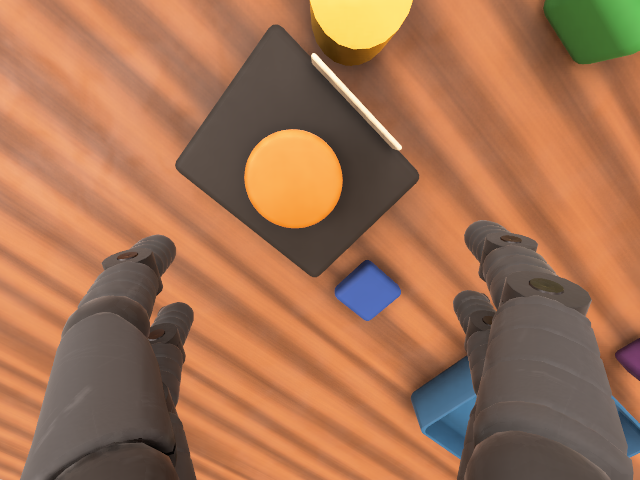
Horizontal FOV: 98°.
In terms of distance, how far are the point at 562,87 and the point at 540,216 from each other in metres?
0.107

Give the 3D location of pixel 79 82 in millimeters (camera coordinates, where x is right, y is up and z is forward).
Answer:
(-187, 123, 216)

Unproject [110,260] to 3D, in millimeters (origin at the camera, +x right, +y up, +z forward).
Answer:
(-76, -7, 100)

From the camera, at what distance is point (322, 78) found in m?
0.163

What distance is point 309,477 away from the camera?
41.3cm

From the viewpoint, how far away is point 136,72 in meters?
0.214

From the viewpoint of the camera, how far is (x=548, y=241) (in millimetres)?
268

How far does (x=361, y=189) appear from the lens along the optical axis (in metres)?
0.188

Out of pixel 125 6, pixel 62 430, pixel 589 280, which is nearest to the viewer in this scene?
pixel 62 430

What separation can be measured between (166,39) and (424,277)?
0.979 feet

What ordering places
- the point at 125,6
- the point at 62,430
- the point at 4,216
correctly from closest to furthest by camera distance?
the point at 62,430, the point at 125,6, the point at 4,216

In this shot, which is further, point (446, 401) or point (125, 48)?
point (446, 401)

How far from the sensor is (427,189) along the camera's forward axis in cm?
24.9

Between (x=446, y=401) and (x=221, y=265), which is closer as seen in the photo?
(x=221, y=265)

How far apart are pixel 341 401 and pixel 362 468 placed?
0.470ft

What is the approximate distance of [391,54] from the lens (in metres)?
0.209

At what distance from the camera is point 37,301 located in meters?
0.294

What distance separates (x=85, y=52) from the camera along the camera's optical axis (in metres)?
0.209

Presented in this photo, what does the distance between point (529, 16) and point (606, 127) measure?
0.370 feet

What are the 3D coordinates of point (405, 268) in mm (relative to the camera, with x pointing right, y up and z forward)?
(86, -29, 279)

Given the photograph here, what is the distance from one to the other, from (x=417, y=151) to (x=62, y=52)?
0.285 metres

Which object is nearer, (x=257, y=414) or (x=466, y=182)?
(x=466, y=182)

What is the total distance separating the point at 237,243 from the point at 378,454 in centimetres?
36.2
